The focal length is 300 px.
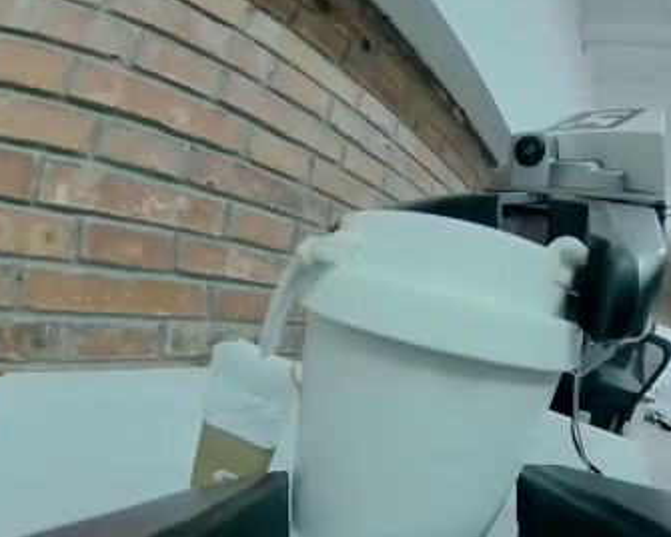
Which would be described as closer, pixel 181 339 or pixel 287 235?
pixel 181 339

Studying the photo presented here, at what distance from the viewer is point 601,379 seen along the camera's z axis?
0.804 metres

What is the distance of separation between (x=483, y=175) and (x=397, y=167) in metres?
0.470

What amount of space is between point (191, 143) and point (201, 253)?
0.145 metres

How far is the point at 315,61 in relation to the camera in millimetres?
484

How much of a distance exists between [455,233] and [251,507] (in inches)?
2.94

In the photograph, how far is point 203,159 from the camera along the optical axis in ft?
1.324

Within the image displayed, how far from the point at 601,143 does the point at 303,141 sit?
0.446 m

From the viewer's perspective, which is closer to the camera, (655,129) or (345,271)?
(345,271)

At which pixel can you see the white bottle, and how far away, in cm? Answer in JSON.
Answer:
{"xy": [409, 417], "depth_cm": 4.9}

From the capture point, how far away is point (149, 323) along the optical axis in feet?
1.243

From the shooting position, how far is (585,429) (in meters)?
0.382

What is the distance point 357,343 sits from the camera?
0.054 metres

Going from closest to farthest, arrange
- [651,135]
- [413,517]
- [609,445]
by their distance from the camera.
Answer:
[413,517]
[651,135]
[609,445]

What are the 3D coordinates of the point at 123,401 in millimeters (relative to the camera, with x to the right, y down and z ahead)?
(-239, 133, 289)

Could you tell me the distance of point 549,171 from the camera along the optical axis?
0.447ft

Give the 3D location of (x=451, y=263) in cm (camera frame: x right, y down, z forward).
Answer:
(2.0, -0.1, 5.0)

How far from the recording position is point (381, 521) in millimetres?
52
